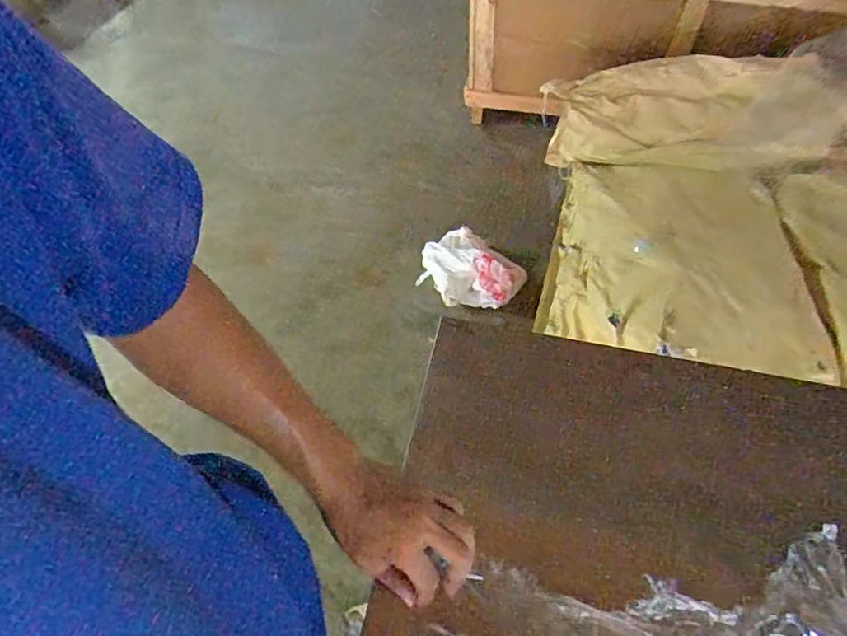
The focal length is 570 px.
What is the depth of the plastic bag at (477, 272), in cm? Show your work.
Endpoints: (425, 243), (506, 304)
True span ≈ 28.0 cm
Apparent span = sqrt((506 - 425)^2 + (304 - 243)^2) = 101 px
Depth = focal length * true span / apparent span = 570 * 28.0 / 101 = 158.0 cm
